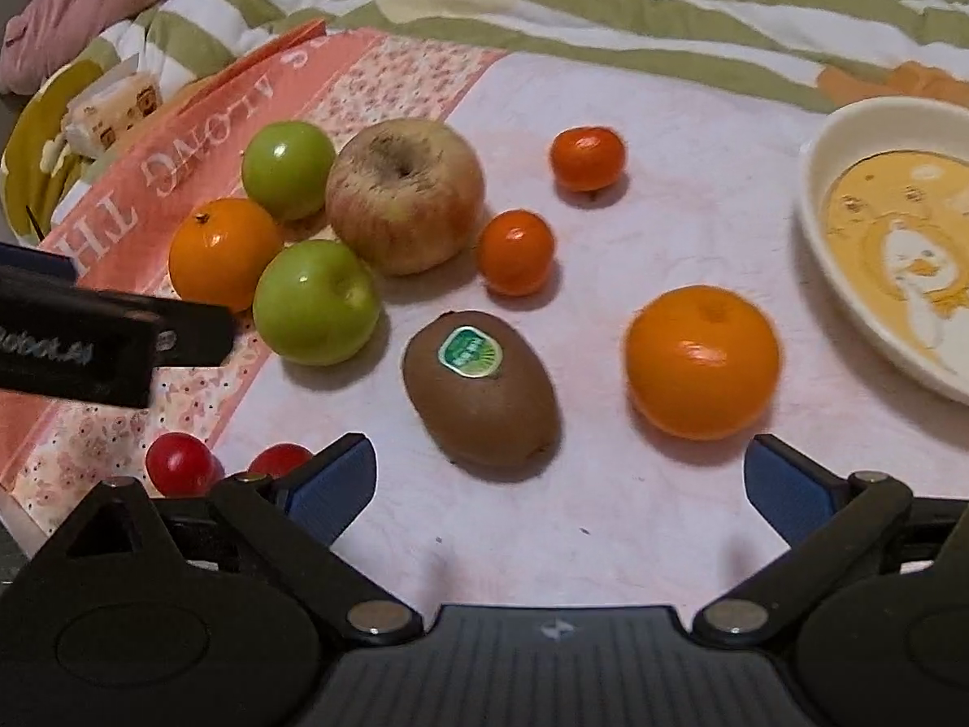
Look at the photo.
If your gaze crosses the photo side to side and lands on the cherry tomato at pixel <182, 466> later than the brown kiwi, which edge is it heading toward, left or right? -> left
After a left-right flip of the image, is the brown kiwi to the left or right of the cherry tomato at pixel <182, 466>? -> left
